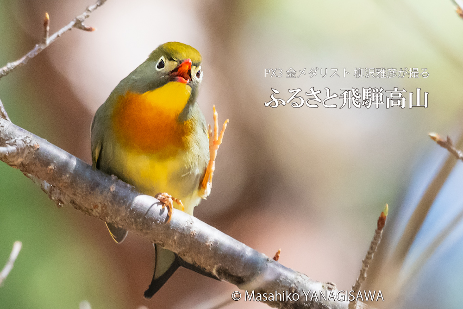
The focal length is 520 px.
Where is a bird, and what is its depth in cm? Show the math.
Position in the image: (159, 140)
Edges: (159, 45), (159, 288)
Apparent size = 288 - 45 = 243 px
Actual size ≈ 11.3 cm
Depth = focal length × actual size / apparent size = 520 × 11.3 / 243 = 24.2 cm
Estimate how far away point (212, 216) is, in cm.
30.5
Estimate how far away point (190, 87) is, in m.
0.24
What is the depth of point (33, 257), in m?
0.28
